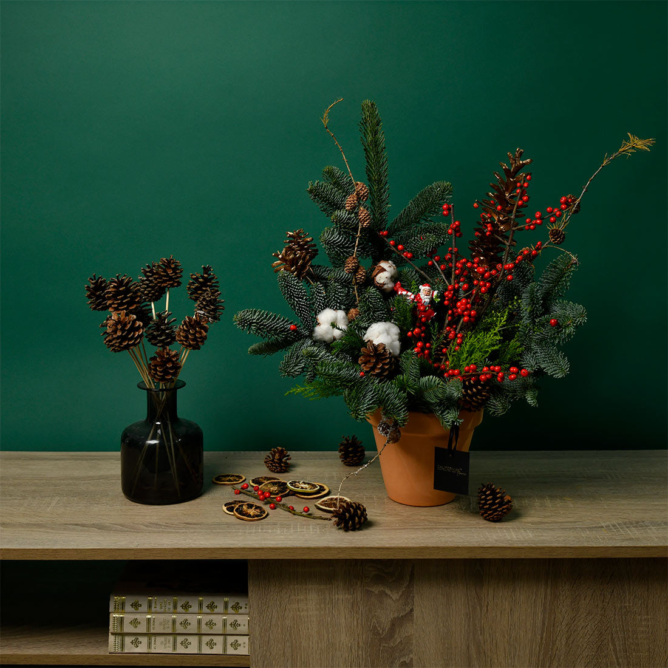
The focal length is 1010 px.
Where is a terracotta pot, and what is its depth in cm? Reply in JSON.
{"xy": [419, 456], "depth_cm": 159.7}
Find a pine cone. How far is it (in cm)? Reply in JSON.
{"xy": [296, 254], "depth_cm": 162.4}
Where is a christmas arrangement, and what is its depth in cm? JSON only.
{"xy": [425, 294], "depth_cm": 157.3}
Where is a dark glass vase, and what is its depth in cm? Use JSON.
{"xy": [161, 452], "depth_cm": 161.7}
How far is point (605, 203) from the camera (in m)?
1.923
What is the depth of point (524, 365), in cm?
155.5
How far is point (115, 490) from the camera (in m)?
1.689
